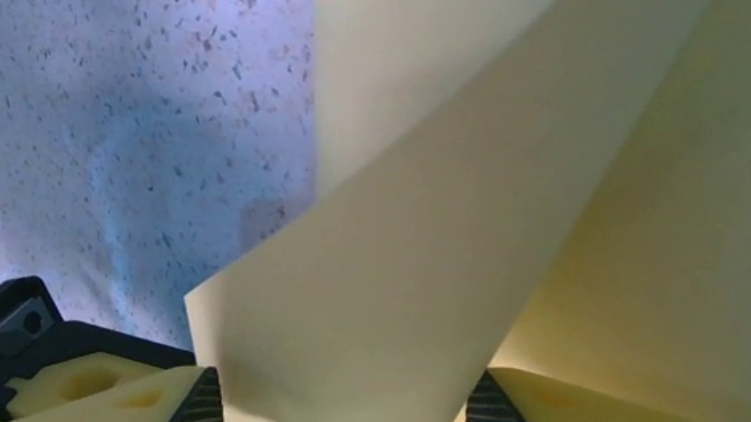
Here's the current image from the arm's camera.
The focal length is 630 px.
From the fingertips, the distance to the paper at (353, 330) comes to 1.1cm.
